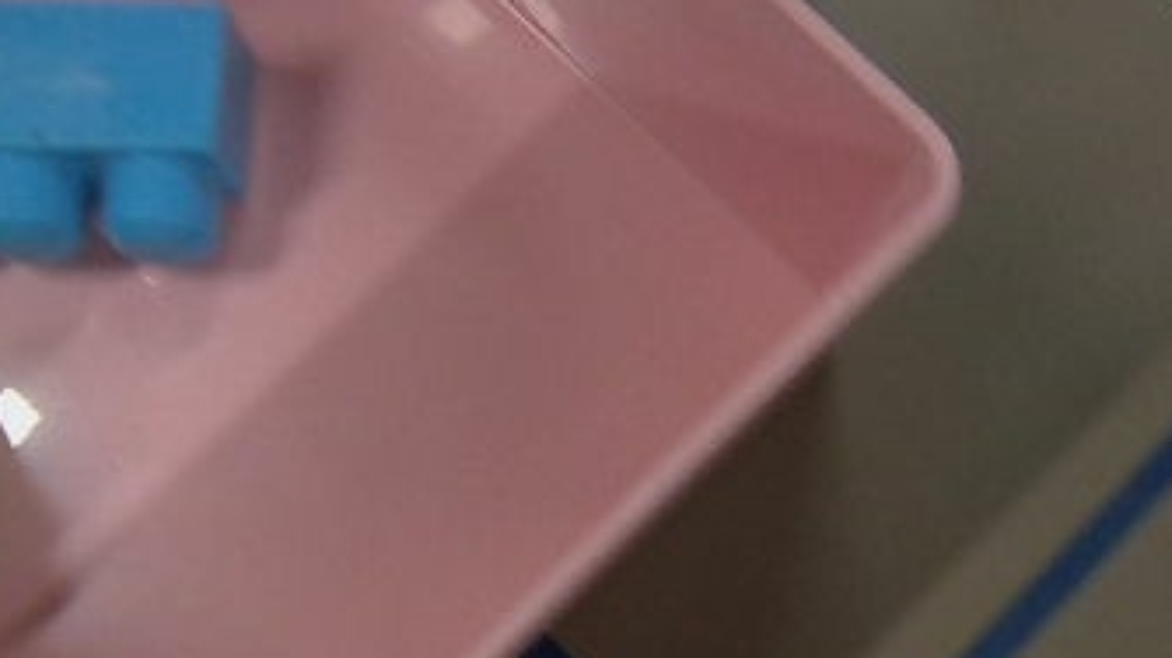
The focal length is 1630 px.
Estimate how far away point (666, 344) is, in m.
0.40
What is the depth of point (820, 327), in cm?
31.3
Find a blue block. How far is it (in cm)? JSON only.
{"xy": [8, 117], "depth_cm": 37.4}
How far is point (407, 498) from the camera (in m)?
0.40
